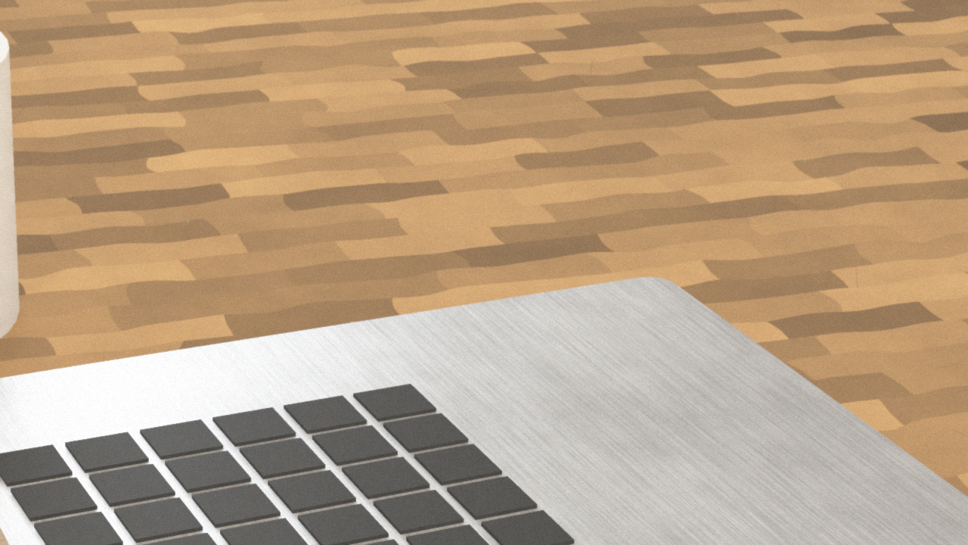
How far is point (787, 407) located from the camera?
67.8cm

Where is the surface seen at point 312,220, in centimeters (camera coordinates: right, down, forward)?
(-5.3, -1.6, 82.3)

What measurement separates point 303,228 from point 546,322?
0.398 ft

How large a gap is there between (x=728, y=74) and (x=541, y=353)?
0.293m

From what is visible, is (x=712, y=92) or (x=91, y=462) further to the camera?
(x=712, y=92)

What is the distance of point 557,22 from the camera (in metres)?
1.028

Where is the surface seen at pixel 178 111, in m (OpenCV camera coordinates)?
(-0.106, -0.055, 0.916)

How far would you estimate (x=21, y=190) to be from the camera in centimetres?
84.0

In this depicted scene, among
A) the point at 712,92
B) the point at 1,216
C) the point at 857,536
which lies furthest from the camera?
the point at 712,92

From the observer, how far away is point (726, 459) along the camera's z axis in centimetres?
64.9

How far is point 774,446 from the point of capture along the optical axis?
65.6 centimetres

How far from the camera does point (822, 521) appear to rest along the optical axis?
62.0 cm

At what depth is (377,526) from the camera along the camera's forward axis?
609 mm

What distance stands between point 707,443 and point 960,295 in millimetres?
156

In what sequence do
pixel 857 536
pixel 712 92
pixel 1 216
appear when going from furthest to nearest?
pixel 712 92 > pixel 1 216 > pixel 857 536

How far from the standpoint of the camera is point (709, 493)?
632 millimetres

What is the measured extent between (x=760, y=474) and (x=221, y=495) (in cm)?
13.0

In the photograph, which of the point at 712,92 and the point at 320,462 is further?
the point at 712,92

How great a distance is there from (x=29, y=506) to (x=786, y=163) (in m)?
0.353

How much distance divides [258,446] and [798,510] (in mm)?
131

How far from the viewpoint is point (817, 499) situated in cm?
63.0

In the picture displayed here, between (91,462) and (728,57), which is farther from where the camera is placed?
(728,57)

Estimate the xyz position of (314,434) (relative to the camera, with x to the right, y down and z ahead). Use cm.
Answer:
(-4.2, 4.0, 65.5)
